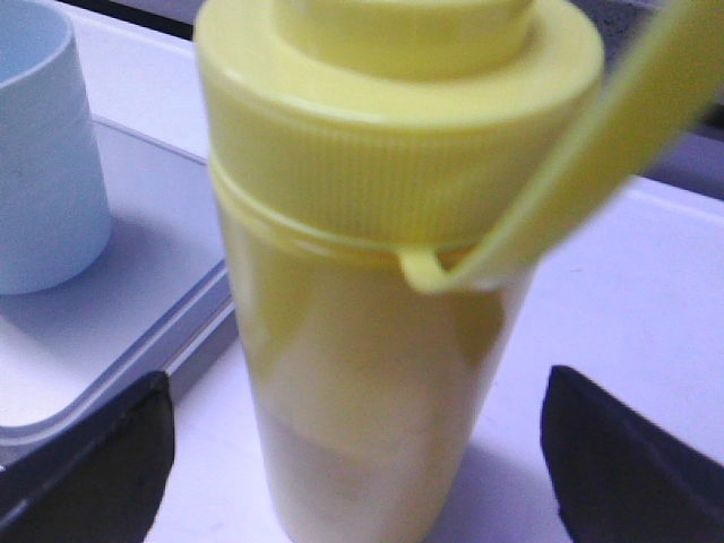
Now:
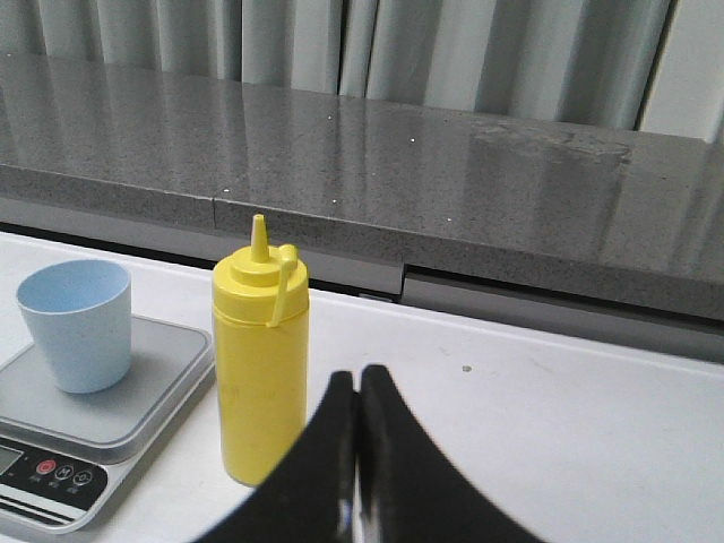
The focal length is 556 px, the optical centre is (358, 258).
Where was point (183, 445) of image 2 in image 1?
[203, 421]
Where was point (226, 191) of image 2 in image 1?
out of view
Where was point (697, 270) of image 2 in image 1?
out of view
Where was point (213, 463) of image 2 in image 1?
[252, 480]
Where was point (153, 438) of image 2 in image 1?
hidden
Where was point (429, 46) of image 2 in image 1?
out of view
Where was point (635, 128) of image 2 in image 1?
out of view
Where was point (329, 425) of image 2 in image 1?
on the gripper
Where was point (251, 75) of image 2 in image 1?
out of view
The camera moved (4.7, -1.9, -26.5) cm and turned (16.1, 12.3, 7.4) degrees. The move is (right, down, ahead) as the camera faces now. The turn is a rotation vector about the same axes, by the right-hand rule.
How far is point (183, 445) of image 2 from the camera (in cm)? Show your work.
In image 1: (203, 421)
Lens distortion: small
Corrected for the turn = (203, 421) rotated by (-16.1, -12.3, -7.4) degrees = (68, 672)
Parallax in y = 672 − 445 = 227 px
Pixels from centre = 672 − 258 = 414 px
Depth = (focal length × move down − pixels from centre × move ahead) ÷ parallax = (556 × (-1.9) − 414 × (-26.5)) ÷ 227 = (-1056.4 − (-10971)) ÷ 227 = 9914.6 ÷ 227 = 43.7 cm
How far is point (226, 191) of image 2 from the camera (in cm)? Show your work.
In image 1: out of view, so can't triangulate
Depth ≈ 65.0 cm
